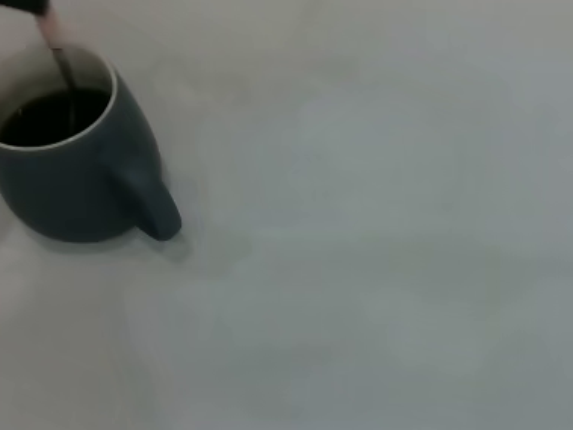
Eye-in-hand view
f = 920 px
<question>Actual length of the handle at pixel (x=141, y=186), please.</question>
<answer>2 inches</answer>
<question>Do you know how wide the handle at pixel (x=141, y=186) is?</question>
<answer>1 inch</answer>
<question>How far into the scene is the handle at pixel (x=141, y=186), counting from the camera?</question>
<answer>21 inches</answer>
